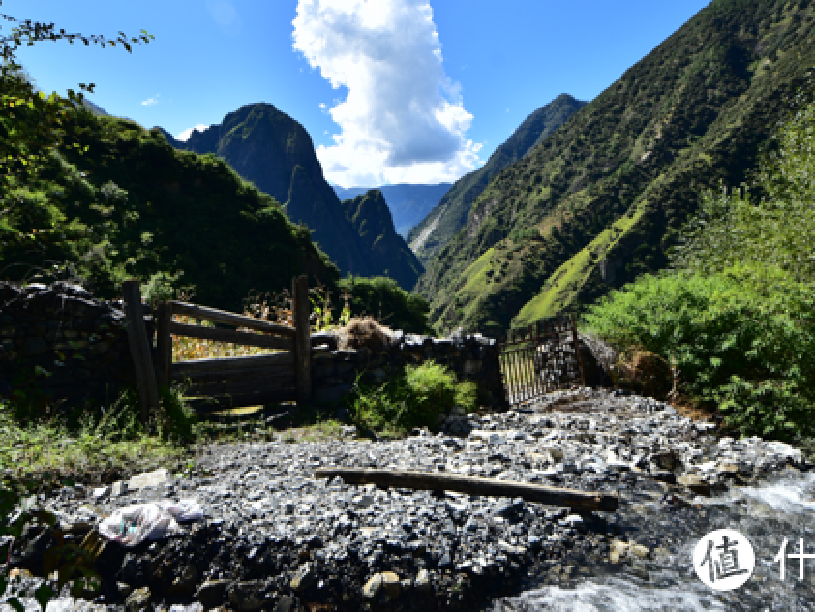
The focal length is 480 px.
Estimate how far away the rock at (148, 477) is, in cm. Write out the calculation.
Endpoints: (126, 485), (169, 474)
Real span ≈ 39.7 cm
Span in pixels = √((169 - 126)² + (485 - 474)²) = 44 px
Depth = focal length · real span / span in pixels = 480 · 39.7 / 44 = 433.1 cm
